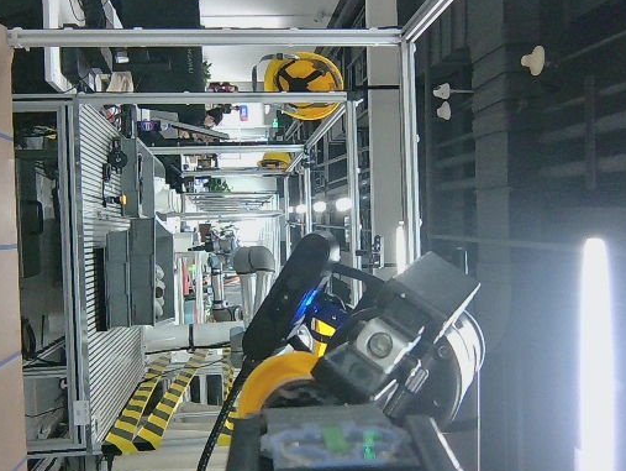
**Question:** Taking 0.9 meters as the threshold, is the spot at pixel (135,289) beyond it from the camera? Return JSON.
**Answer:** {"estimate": true}

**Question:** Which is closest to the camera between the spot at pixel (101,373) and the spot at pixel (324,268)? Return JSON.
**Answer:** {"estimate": "spot at pixel (324,268)"}

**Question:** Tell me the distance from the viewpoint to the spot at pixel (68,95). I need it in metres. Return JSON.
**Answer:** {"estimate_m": 1.77}

